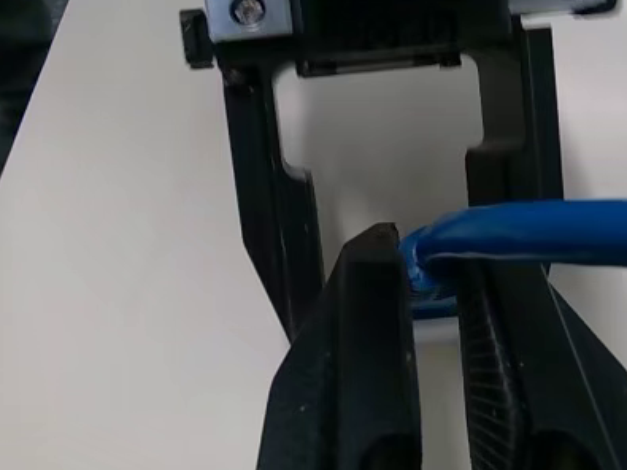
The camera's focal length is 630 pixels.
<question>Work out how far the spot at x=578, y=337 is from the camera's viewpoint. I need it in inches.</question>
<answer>2.7</answer>
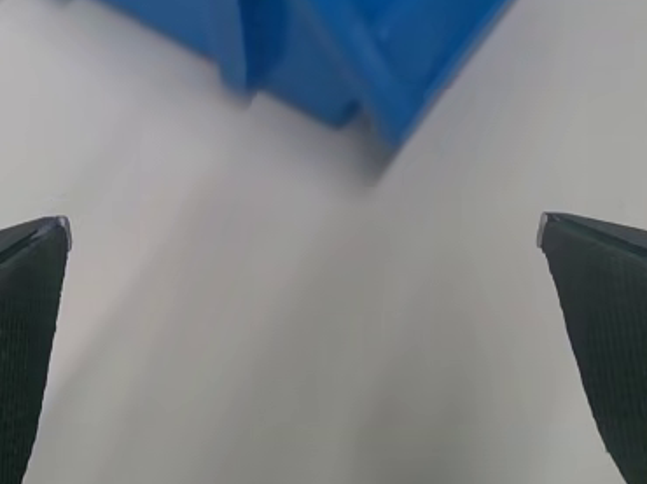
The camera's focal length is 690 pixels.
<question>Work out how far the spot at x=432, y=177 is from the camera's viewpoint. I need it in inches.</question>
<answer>8.8</answer>
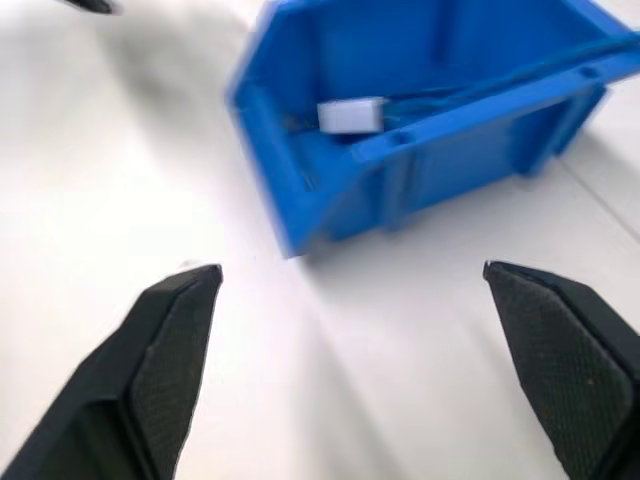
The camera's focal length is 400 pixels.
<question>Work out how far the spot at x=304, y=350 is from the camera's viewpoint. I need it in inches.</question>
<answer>7.7</answer>
